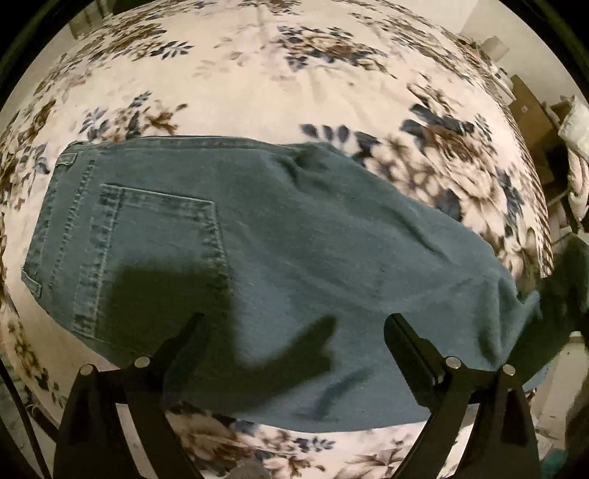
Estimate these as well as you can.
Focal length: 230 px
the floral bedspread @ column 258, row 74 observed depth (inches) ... 8.4
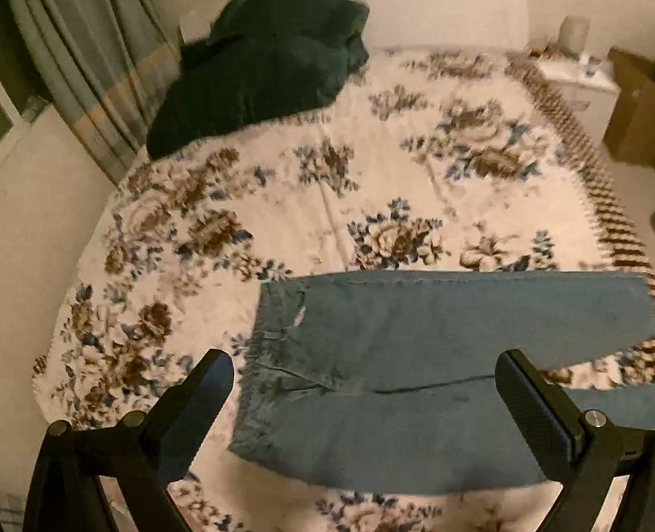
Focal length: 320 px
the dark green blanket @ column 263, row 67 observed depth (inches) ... 39.6
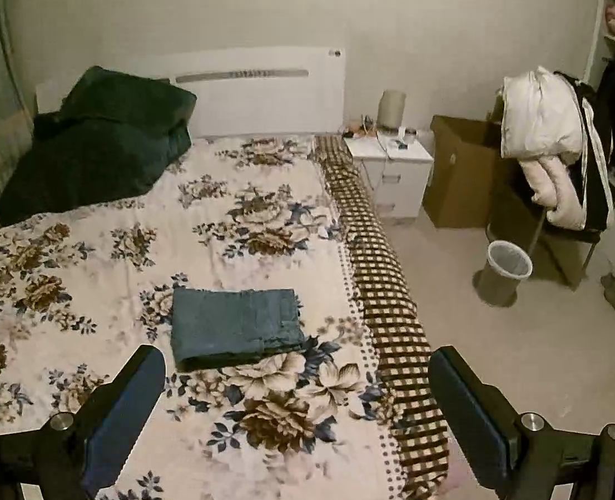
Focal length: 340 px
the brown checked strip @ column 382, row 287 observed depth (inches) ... 38.7
